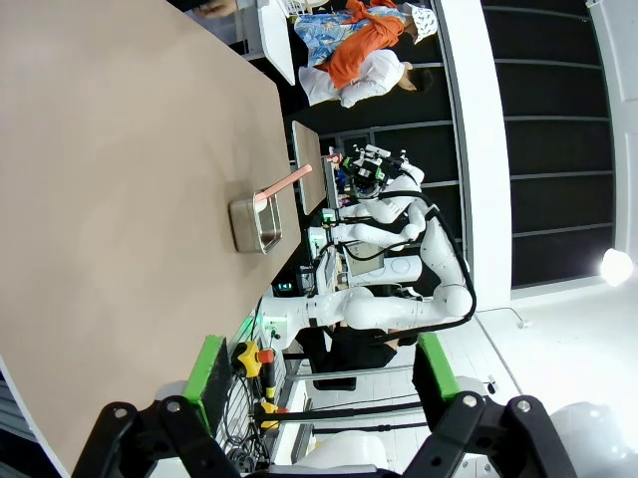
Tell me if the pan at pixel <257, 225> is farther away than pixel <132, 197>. Yep.
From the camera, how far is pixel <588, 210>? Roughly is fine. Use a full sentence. The distance between the camera and pixel <588, 210> comes out to 445cm.
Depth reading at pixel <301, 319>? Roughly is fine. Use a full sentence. The range from the camera to pixel <301, 319> is 120cm.
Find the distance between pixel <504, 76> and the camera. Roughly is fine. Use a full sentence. Seen from the camera, pixel <504, 76> lies at a depth of 406cm.
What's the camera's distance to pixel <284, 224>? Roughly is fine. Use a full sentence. The distance between the lens and pixel <284, 224> is 113cm.
